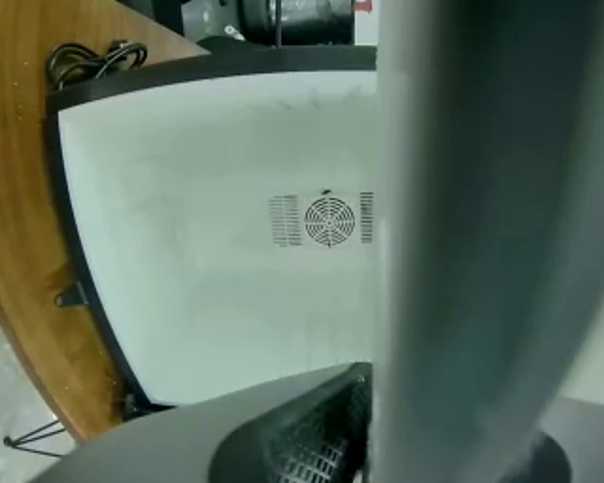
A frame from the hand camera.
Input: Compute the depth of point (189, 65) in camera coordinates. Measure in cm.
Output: 22.3 centimeters.
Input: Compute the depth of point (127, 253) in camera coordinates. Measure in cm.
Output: 36.0 centimeters.
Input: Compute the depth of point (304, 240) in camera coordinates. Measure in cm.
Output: 48.0 centimeters.
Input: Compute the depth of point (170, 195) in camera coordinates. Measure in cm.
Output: 45.4 centimeters.
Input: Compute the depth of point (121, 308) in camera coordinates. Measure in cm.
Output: 34.4 centimeters.
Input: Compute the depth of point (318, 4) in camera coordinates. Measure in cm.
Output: 145.9 centimeters.
